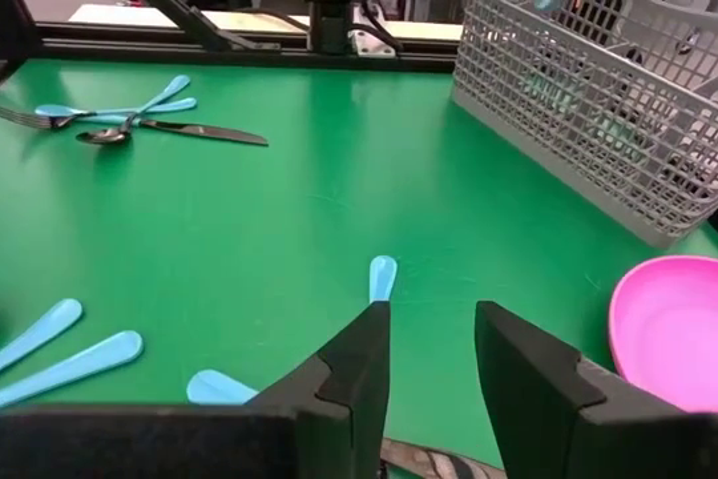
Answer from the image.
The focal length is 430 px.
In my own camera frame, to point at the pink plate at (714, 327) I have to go down.
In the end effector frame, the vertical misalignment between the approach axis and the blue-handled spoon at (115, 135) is 0.8 cm up.
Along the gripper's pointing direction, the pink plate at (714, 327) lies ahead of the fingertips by 18.8 cm.
